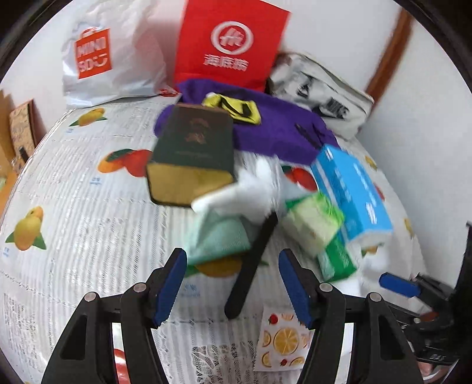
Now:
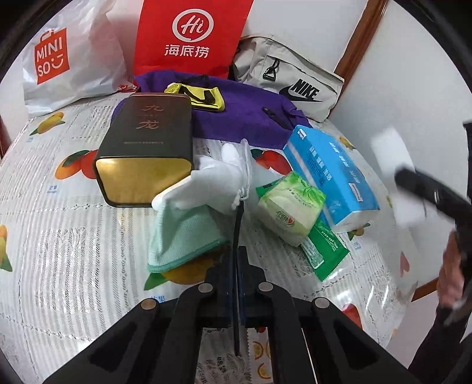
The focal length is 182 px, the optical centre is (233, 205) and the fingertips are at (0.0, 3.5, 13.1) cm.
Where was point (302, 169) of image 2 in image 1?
[326, 187]
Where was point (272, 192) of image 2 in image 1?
[300, 207]
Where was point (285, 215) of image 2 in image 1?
[309, 229]
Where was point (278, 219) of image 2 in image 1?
[303, 232]
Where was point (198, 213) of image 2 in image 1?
[232, 219]
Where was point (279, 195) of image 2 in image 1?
[305, 211]
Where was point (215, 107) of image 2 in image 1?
[252, 121]
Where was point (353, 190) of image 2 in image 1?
[370, 212]
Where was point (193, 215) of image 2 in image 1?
[227, 220]
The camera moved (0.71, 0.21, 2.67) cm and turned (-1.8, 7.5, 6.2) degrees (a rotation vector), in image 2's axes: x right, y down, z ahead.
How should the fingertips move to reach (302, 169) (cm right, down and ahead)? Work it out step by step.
In image 1: (326, 187)
Lens distortion: too large to triangulate
Estimated depth: about 24.1 cm
Right of the camera: about 9.8 cm
Down from the camera: about -5.0 cm
Offset = (right, down, depth) - fingertips = (9.8, -5.0, 24.1) - (0.0, 3.5, 13.1) = (9.8, -8.5, 11.0) cm
Would closing now pinch that exact spot? no
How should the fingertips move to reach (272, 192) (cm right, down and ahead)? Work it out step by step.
In image 1: (300, 207)
Lens distortion: small
Corrected for the turn = (300, 207) rotated by (1.8, -7.5, -6.2) degrees = (274, 196)
Parallax in y = 196 - 192 = 4 px, too small to triangulate
Estimated depth: about 16.8 cm
Right of the camera = (x - centre x) * depth / focal length = (272 - 233) * 16.8 / 182 = 3.6 cm
Down from the camera = (y - centre y) * depth / focal length = (192 - 205) * 16.8 / 182 = -1.2 cm
Offset = (right, down, depth) - fingertips = (3.6, -1.2, 16.8) - (0.0, 3.5, 13.1) = (3.6, -4.7, 3.7) cm
Would closing now pinch that exact spot? no
